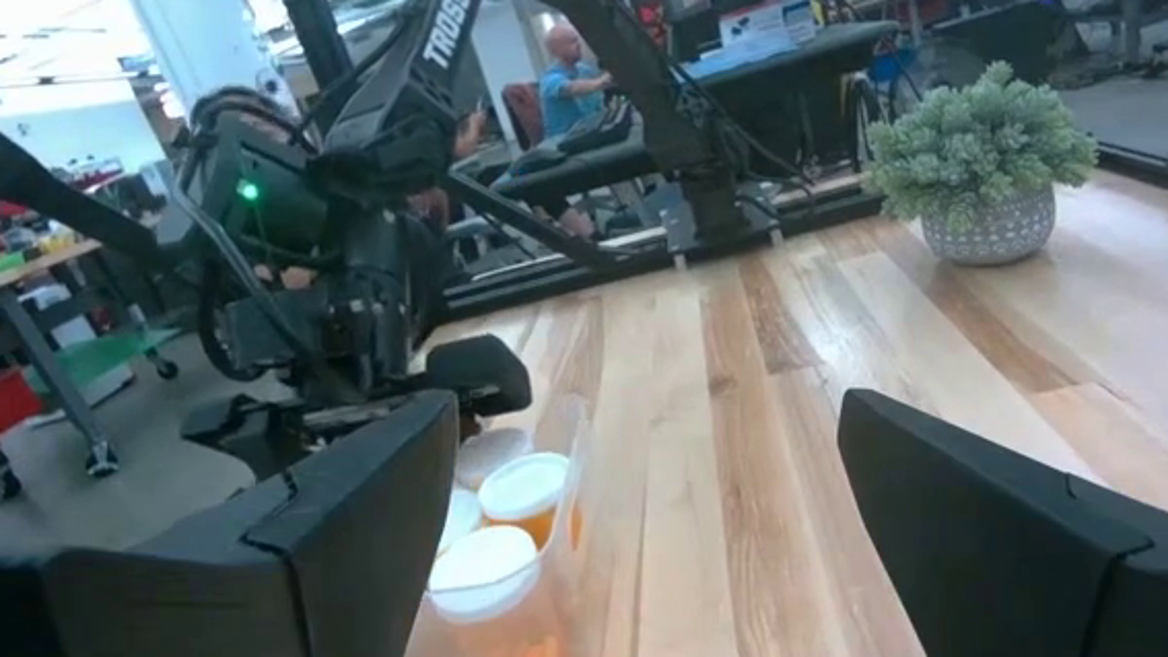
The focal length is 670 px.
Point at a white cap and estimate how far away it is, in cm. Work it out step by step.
Pixel: (524, 489)
Opposite edges: (480, 502), (564, 474)
Span in pixels = √((564 − 480)² + (502 − 474)²) = 89 px
Real span ≈ 4.0 cm
Depth = focal length × real span ÷ span in pixels = 670 × 4.0 ÷ 89 = 30.1 cm
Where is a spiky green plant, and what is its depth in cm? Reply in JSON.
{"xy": [989, 143], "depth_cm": 45.1}
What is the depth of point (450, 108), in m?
0.425
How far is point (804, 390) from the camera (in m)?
0.446
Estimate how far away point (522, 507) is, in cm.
29.3
